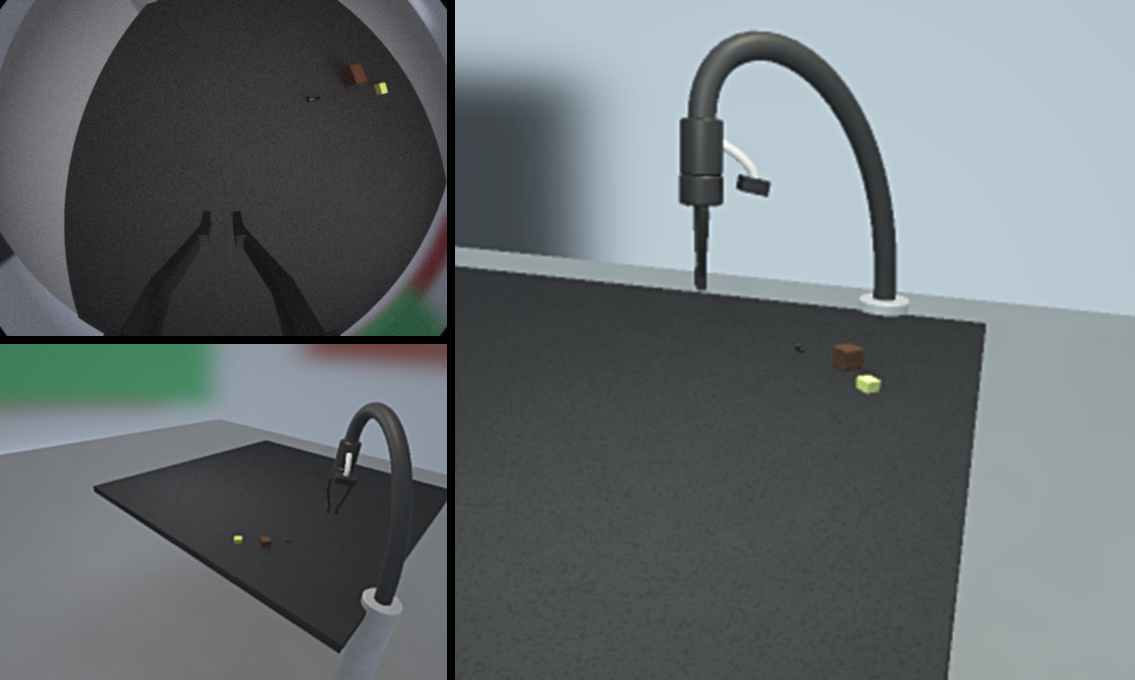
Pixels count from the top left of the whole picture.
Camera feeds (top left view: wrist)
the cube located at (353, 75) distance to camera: 165 mm.
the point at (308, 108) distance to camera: 201 mm.
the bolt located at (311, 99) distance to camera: 191 mm.
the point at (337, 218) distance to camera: 235 mm.
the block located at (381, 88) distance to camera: 180 mm.
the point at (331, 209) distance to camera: 231 mm.
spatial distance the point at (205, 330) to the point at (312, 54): 611 mm.
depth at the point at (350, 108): 201 mm.
